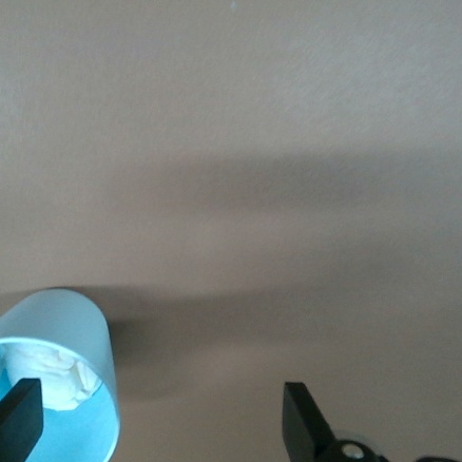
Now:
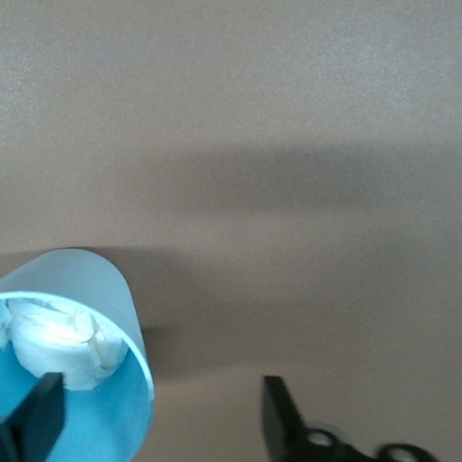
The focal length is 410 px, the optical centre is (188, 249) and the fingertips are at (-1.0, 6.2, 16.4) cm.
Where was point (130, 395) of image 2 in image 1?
[104, 412]
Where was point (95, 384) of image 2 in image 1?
[76, 405]
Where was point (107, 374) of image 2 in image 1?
[86, 397]
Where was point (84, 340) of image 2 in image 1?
[67, 368]
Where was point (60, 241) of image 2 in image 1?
[47, 280]
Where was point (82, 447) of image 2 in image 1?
[63, 457]
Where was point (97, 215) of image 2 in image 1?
[83, 246]
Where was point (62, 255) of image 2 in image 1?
[48, 296]
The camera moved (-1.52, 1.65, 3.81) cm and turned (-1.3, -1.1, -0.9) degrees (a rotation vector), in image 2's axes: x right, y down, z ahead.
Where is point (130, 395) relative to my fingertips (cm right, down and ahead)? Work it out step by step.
Match in image 1: (104, 412)
Lens distortion: small
Corrected for the turn = (104, 412) rotated by (1.3, 1.1, 0.9) degrees = (110, 399)
Disparity in x = 110 - 130 = -20 px
Pixels from centre = 110 - 188 = -78 px
Depth = (focal length · move right - pixels from centre · move ahead) / disparity = (410 · (-1.52) - (-78) · 3.81) / (-20) = (-623.2 - (-297.18)) / (-20) = -326.02 / (-20) = 16.3 cm
Right of the camera = (x - centre x) · depth / focal length = (130 - 188) · 16.3 / 410 = -2.3 cm
Down from the camera = (y - centre y) · depth / focal length = (395 - 249) · 16.3 / 410 = 5.8 cm
Offset = (right, down, depth) - fingertips = (-2.3, 5.8, 16.3) - (-1.0, 6.2, 16.4) = (-1.3, -0.4, -0.1) cm
Between the fingers? yes
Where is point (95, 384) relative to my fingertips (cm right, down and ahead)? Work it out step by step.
Match in image 1: (76, 405)
Lens distortion: small
Corrected for the turn = (76, 405) rotated by (1.3, 1.1, 0.9) degrees = (83, 392)
Disparity in x = 83 - 95 = -12 px
Pixels from centre = 83 - 188 = -105 px
Depth = (focal length · move right - pixels from centre · move ahead) / disparity = (410 · (-1.52) - (-105) · 3.81) / (-12) = (-623.2 - (-400.05)) / (-12) = -223.15 / (-12) = 18.6 cm
Right of the camera = (x - centre x) · depth / focal length = (95 - 188) · 18.6 / 410 = -4.2 cm
Down from the camera = (y - centre y) · depth / focal length = (384 - 249) · 18.6 / 410 = 6.1 cm
Offset = (right, down, depth) - fingertips = (-4.2, 6.1, 18.6) - (-1.0, 6.2, 16.4) = (-3.2, -0.1, 2.2) cm
Between the fingers? no
